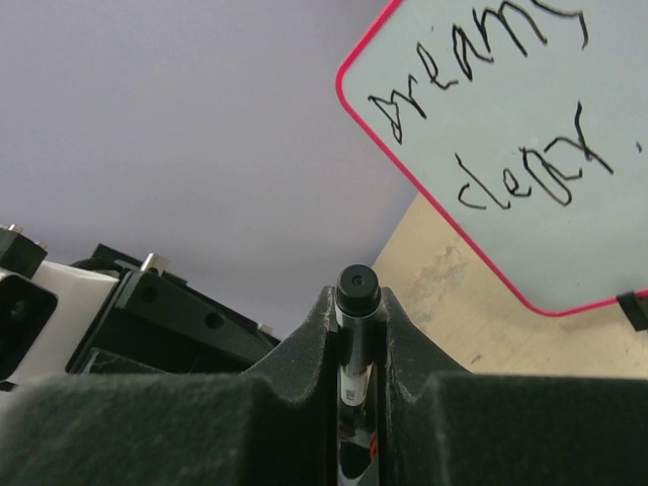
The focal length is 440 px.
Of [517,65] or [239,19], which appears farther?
[239,19]

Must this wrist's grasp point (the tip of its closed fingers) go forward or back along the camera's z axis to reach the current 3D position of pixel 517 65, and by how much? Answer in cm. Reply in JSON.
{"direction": "forward", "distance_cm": 11.2}

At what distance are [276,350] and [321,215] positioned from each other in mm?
676

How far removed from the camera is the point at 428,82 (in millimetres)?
300

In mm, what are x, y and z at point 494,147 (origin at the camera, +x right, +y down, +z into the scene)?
(121, -68, 301)

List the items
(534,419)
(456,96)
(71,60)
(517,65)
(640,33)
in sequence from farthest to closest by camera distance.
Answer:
(71,60) > (456,96) > (517,65) > (640,33) > (534,419)

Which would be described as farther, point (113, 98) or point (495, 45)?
point (113, 98)

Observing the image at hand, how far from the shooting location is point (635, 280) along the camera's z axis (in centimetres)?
30.4

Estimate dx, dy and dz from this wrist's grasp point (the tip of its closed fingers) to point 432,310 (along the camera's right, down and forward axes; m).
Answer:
(0.132, 0.060, 0.420)

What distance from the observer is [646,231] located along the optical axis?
0.28 metres

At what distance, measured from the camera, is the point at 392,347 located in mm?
93

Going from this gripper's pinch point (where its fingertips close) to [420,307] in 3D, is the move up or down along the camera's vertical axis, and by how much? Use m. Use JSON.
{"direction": "down", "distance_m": 0.060}

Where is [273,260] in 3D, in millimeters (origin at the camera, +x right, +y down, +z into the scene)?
(-86, 31, 780)

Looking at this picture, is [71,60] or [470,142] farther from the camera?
[71,60]

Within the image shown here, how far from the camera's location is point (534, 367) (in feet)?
1.27

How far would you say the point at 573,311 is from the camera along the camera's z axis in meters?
0.35

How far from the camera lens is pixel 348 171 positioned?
0.75 metres

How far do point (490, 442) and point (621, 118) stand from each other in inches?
11.16

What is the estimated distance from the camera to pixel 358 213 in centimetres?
77.7

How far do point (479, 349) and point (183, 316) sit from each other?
1.133 feet

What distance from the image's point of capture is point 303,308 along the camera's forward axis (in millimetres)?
819

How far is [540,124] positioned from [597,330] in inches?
7.50

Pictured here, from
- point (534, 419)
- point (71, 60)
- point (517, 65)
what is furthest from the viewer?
point (71, 60)

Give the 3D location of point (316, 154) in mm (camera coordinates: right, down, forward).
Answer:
(-11, -146, 732)

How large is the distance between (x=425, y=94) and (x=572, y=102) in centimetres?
9.6

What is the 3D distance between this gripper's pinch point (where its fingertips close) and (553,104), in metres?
0.21
